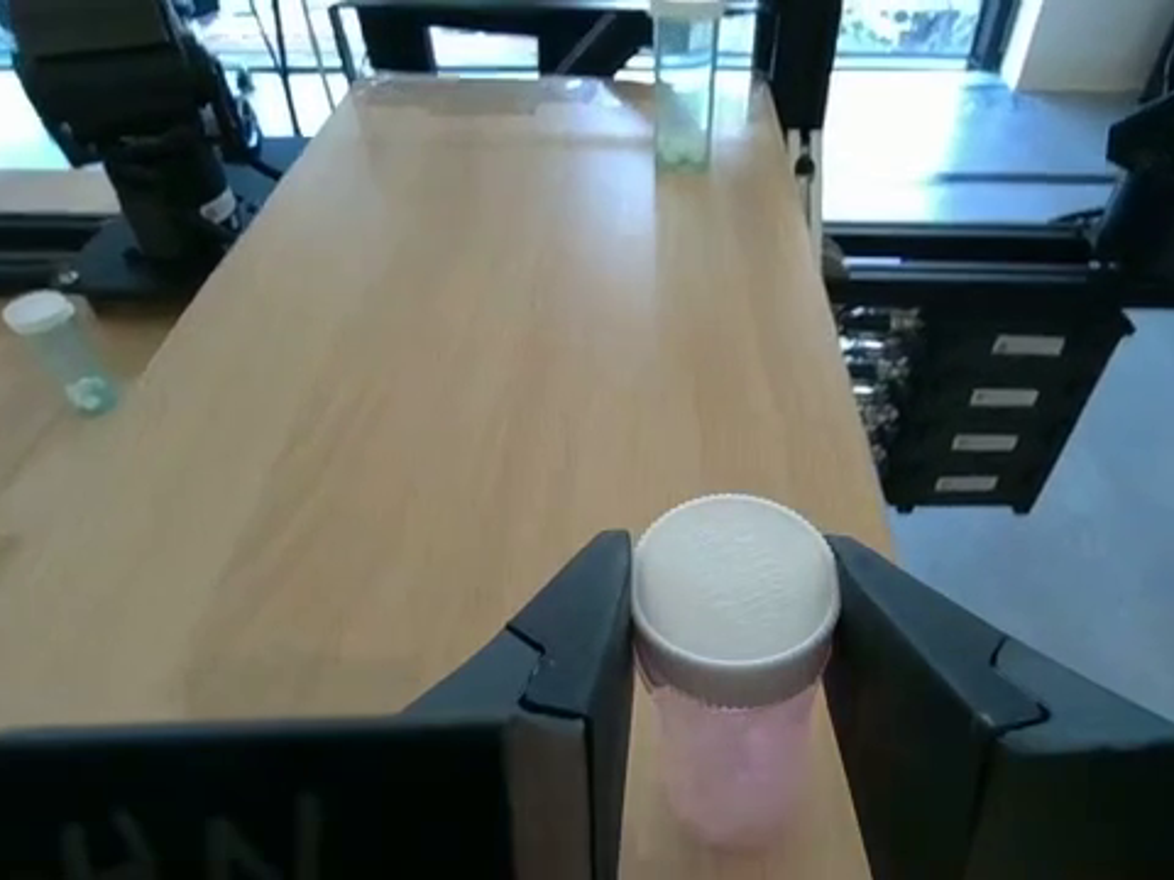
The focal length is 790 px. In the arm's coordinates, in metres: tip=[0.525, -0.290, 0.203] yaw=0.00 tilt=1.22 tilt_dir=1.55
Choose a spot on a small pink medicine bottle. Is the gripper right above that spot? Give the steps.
Small pink medicine bottle: at (725, 653)
Going straight down, the gripper lands at: (735, 585)
Gap right in the image ~ -0.004 m
Gap up in the image ~ -0.017 m
Image right, in the arm's axes = (cos(yaw), sin(yaw)) = (cos(0.00), sin(0.00)) = (1.000, 0.000)
Image up, in the arm's axes = (-sin(yaw), cos(yaw)) = (0.000, 1.000)
Move = gap right * image right + gap up * image up = -0.004 * (1.000, 0.000) + (-0.017) * (0.000, 1.000) = (-0.004, -0.017) m
Target = tip + move = (0.525, -0.290) + (-0.004, -0.017) = (0.521, -0.307) m
Length of the move = sqrt((-0.004)**2 + (-0.017)**2) = 0.017 m
Lined up (within 0.02 m)? 0.017 < 0.02, so yes
